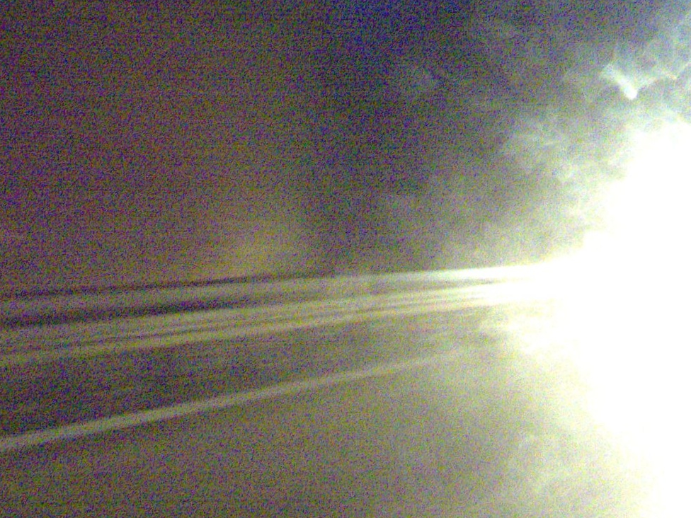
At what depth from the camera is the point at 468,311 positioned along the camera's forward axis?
12644 mm

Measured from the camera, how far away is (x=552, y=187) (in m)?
20.3

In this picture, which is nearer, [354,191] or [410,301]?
[410,301]

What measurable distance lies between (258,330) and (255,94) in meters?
2.75

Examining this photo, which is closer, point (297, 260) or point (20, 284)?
point (20, 284)

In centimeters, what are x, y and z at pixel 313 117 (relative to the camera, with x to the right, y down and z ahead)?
(-64, -275, 1406)

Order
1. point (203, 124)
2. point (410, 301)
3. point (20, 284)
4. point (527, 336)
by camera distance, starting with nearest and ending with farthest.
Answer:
point (20, 284) < point (203, 124) < point (410, 301) < point (527, 336)

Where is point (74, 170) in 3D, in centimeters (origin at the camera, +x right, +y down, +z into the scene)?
(-260, -82, 650)

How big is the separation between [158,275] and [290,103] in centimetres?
471

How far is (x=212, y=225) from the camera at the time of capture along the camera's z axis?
771cm

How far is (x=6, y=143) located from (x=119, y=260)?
153cm

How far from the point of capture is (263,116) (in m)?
8.80

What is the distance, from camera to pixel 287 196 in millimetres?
10370

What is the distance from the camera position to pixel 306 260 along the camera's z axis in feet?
36.0

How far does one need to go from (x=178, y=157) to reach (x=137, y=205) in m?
0.74

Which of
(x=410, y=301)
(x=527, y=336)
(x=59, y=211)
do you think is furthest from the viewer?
(x=527, y=336)

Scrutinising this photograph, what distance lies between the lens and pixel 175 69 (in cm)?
734

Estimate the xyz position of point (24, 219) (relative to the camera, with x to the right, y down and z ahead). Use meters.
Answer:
(-2.93, -0.34, 6.15)

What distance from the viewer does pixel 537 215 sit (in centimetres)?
2061

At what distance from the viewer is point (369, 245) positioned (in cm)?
1317

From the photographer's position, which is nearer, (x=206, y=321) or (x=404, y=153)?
(x=206, y=321)

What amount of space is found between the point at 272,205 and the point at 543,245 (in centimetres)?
803

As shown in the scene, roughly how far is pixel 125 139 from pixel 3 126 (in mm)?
1250
